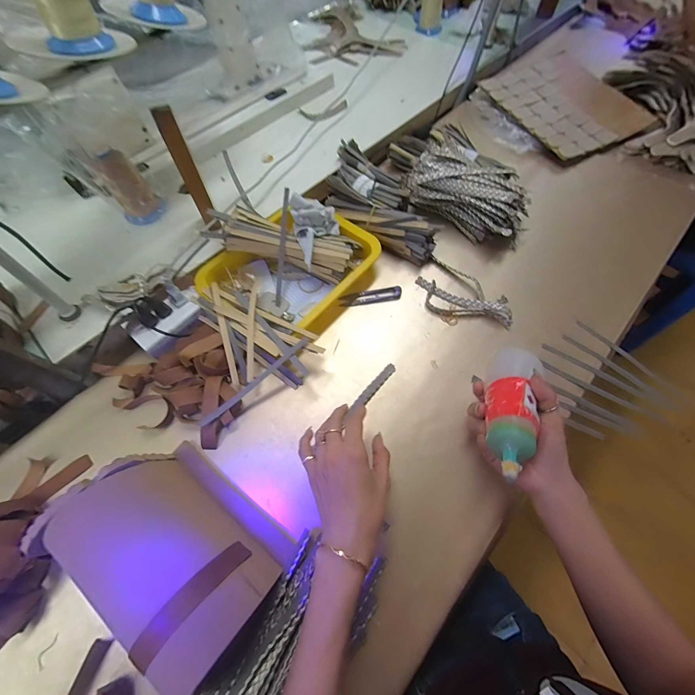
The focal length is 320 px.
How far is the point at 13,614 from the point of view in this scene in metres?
0.323

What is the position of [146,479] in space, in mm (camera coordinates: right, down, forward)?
(-209, 137, 332)

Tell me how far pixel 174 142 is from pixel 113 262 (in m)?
0.226

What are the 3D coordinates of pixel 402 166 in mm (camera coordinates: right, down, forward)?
(107, -353, 621)

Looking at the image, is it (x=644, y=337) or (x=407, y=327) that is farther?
(x=644, y=337)

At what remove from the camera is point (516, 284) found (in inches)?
19.89

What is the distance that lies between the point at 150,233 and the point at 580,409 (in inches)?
27.93

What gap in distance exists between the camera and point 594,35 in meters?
0.880

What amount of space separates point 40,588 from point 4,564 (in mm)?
53

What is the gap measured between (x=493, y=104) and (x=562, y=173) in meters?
0.218

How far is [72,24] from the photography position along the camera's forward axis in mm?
350

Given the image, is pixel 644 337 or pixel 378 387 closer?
pixel 378 387

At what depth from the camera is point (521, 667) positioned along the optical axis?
13.18 inches

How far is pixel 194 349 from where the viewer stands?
1.456ft

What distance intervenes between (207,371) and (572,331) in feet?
1.742

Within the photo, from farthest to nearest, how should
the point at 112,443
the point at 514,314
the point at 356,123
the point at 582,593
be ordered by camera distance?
the point at 356,123
the point at 514,314
the point at 112,443
the point at 582,593

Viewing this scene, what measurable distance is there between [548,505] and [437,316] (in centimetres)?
27.9

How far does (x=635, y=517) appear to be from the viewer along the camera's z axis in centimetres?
110.4

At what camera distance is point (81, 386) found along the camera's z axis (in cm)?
45.2

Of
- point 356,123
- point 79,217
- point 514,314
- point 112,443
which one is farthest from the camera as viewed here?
point 356,123

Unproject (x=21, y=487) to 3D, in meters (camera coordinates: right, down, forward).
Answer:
(-0.394, 0.169, 0.386)

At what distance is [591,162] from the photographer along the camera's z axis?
2.103 feet

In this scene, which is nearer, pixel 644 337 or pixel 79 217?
pixel 79 217
